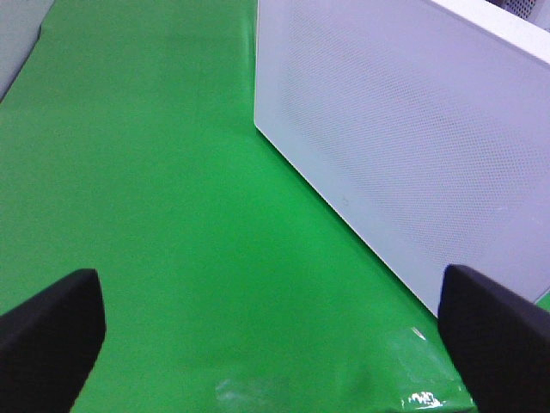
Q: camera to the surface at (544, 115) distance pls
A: 9.5 in
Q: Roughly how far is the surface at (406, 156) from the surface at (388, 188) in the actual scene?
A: 1.7 in
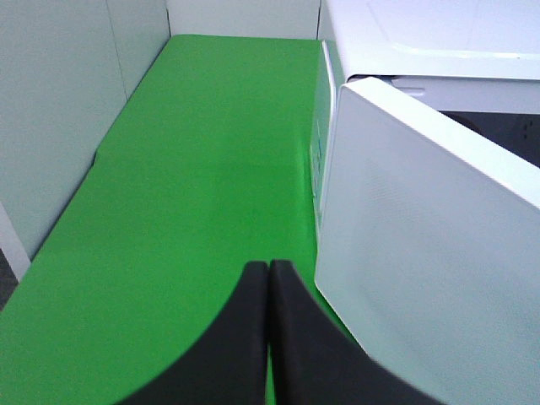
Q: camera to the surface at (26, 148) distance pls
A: 20.2 in
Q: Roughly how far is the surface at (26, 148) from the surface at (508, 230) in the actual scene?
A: 20.3 in
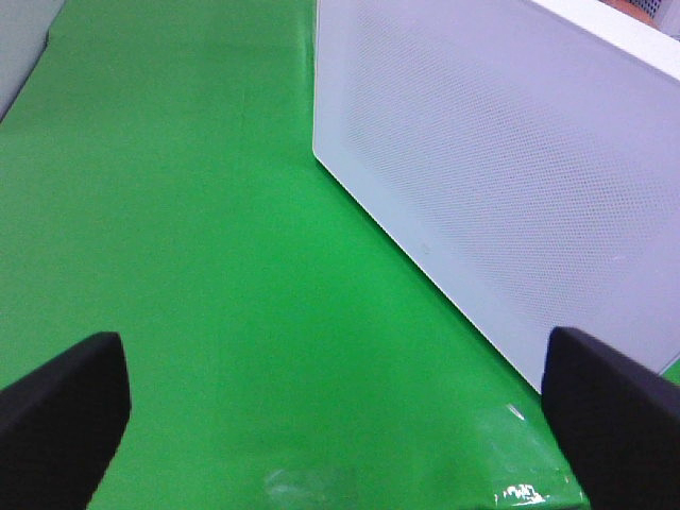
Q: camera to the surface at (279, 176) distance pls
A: 21.4 in
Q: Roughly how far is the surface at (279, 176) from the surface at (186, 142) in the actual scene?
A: 4.6 in
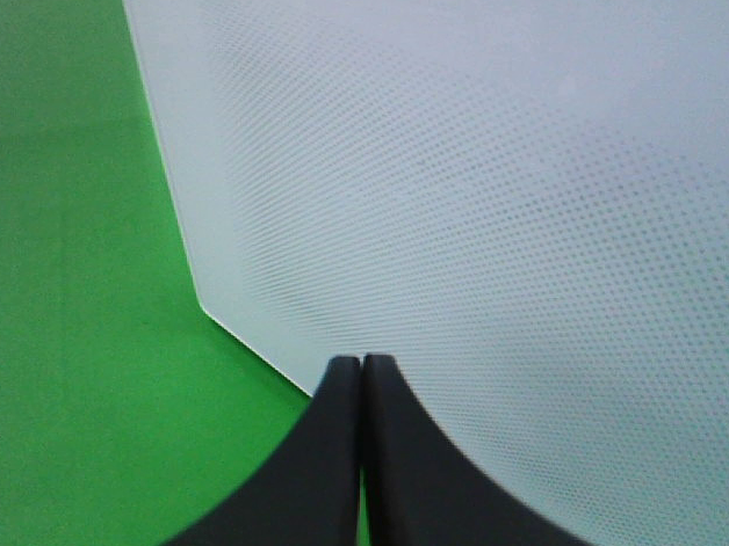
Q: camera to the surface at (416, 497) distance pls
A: 2.8 in
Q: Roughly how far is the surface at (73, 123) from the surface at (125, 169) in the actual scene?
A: 3.9 in
